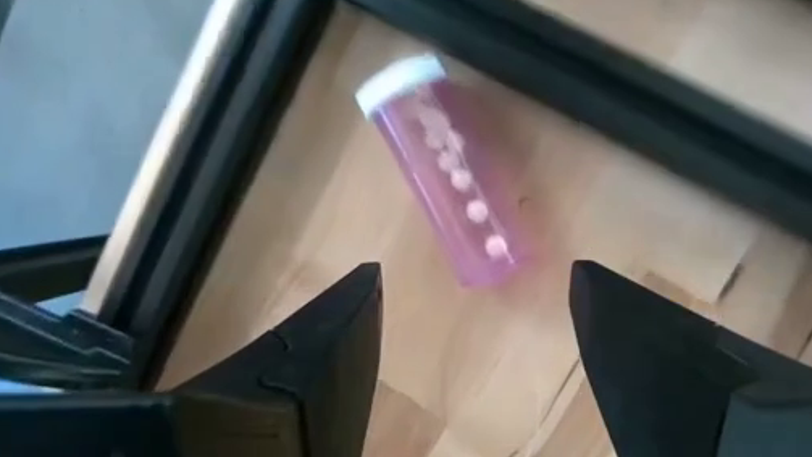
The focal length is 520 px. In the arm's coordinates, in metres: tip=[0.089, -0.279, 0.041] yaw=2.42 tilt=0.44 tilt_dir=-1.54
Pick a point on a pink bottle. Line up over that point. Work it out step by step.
Pink bottle: at (412, 102)
Where the gripper would land: (521, 246)
Error right in the image: about -0.031 m
Error up in the image: about 0.043 m
Image right, in the arm's axes = (cos(yaw), sin(yaw)) = (cos(2.42), sin(2.42)) = (-0.751, 0.661)
Image up, in the arm's axes = (-sin(yaw), cos(yaw)) = (-0.661, -0.751)
Move = error right * image right + error up * image up = -0.031 * (-0.751, 0.661) + 0.043 * (-0.661, -0.751) = (-0.005, -0.053) m
Target = tip + move = (0.089, -0.279) + (-0.005, -0.053) = (0.084, -0.332) m
Distance to move = sqrt((-0.005)^2 + (-0.053)^2) = 0.053 m
Lined up before the move (within 0.02 m)? 0.053 >= 0.02, so no
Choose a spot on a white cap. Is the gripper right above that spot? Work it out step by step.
White cap: at (415, 70)
Where the gripper would land: (521, 246)
Error right in the image: about -0.027 m
Error up in the image: about 0.050 m
Image right, in the arm's axes = (cos(yaw), sin(yaw)) = (cos(2.42), sin(2.42)) = (-0.751, 0.661)
Image up, in the arm's axes = (-sin(yaw), cos(yaw)) = (-0.661, -0.751)
Move = error right * image right + error up * image up = -0.027 * (-0.751, 0.661) + 0.050 * (-0.661, -0.751) = (-0.013, -0.055) m
Target = tip + move = (0.089, -0.279) + (-0.013, -0.055) = (0.076, -0.334) m
Distance to move = sqrt((-0.013)^2 + (-0.055)^2) = 0.057 m
Lined up (within 0.02 m)? 0.057 >= 0.02, so no
